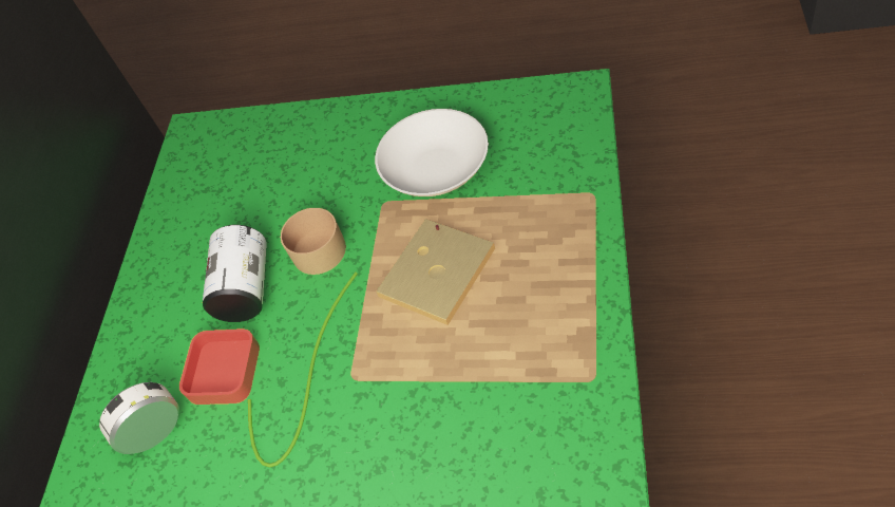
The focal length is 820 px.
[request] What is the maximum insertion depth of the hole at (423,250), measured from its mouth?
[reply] Roughly 0.6 centimetres.
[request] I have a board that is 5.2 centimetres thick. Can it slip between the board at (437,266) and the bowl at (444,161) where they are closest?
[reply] No.
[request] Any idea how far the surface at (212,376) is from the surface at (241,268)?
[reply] Roughly 13.9 centimetres.
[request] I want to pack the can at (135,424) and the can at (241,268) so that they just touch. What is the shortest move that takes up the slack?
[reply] Roughly 10.9 centimetres.
